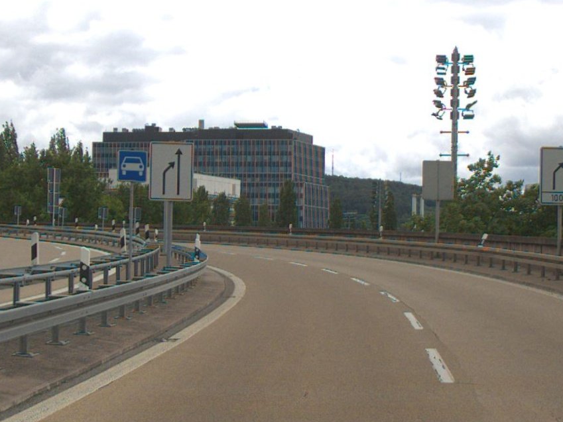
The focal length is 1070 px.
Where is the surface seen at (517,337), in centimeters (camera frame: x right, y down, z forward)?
(360, 185, 1652)

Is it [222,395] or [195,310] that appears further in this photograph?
[195,310]

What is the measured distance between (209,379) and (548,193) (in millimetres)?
21471

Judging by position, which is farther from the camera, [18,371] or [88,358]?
[88,358]

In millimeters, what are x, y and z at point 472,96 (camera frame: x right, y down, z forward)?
(13500, -7740, 76742)

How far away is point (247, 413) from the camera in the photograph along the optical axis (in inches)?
381

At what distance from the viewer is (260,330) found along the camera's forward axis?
17685 millimetres

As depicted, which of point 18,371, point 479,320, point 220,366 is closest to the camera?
point 18,371

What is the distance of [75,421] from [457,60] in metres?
70.2

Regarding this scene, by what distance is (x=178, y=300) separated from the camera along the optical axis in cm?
2321

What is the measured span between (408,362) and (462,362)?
0.69 meters

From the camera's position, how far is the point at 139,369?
12585mm

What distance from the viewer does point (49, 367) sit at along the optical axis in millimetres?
12009

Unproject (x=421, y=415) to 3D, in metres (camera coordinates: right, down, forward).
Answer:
(1.25, 1.75, 9.64)

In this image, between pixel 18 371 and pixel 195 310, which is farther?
pixel 195 310

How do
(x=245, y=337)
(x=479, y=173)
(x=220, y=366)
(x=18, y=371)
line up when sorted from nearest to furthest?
1. (x=18, y=371)
2. (x=220, y=366)
3. (x=245, y=337)
4. (x=479, y=173)

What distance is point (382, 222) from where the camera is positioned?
47643mm

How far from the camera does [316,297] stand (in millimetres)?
26012

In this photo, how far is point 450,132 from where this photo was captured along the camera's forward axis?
7640cm

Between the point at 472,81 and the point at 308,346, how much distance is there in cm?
6368

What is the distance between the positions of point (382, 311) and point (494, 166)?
4677 cm

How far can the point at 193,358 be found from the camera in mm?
13668

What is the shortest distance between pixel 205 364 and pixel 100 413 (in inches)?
146
